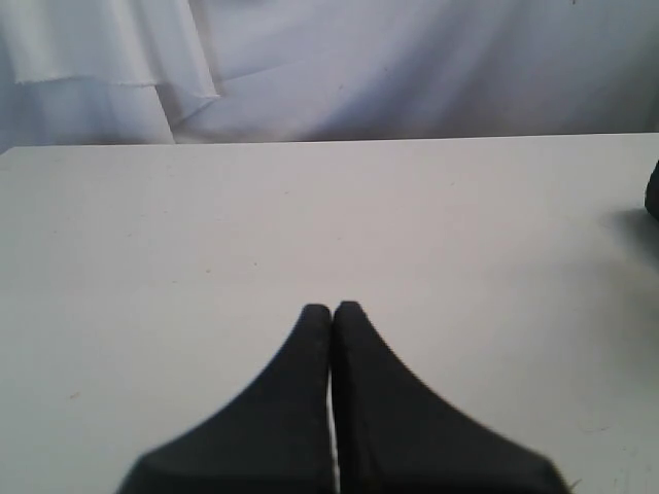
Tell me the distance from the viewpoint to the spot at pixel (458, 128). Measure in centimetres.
Maybe 84.8 centimetres.
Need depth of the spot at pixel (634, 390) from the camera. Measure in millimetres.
It's 322 millimetres away.
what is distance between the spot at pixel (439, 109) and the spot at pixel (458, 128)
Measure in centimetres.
Estimated: 5.0 centimetres.
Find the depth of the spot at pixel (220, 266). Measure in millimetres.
About 463 millimetres.
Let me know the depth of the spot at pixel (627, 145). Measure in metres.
The camera is 0.629 metres from the spot at pixel (627, 145).
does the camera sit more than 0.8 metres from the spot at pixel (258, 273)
No.
